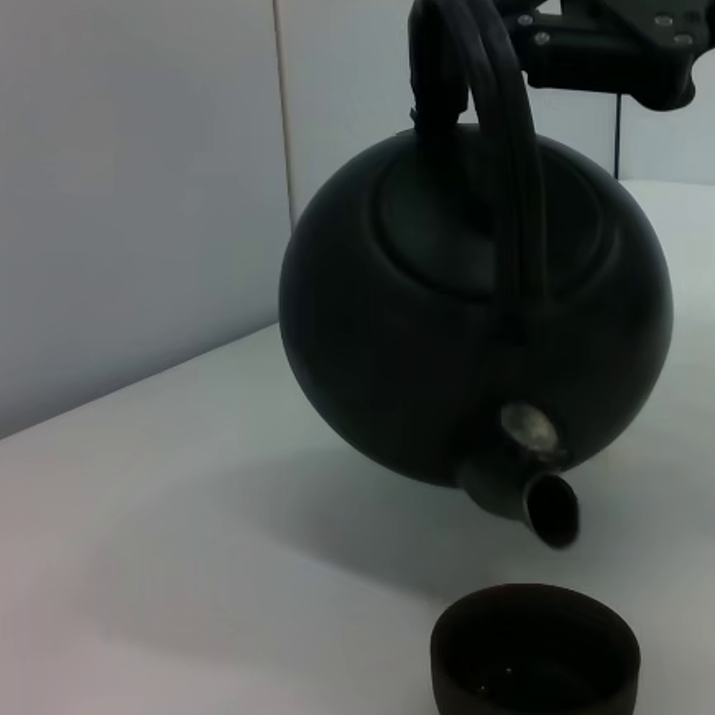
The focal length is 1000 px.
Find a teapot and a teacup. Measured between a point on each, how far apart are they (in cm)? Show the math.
Teapot: at (475, 329), depth: about 26.8 cm
Teacup: at (536, 656), depth: about 27.6 cm
Difference across the image: about 9.1 cm
Depth difference = 27.6 - 26.8 = 0.8 cm
Total distance = sqrt(difference across the image^2 + depth difference^2) = sqrt(9.1^2 + 0.8^2) = 9.1 cm
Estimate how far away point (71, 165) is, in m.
0.453
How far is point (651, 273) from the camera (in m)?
0.290
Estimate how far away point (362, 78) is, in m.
0.591
